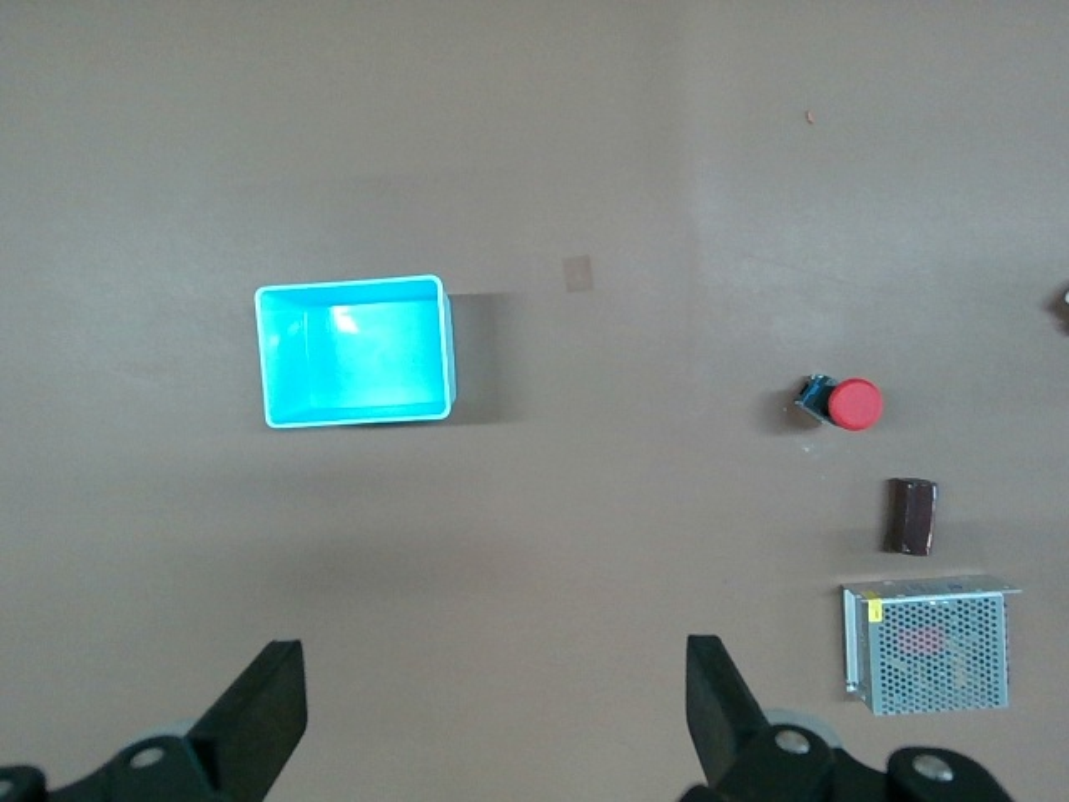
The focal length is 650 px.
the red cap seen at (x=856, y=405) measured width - 3.8 cm
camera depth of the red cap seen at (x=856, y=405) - 47.2 cm
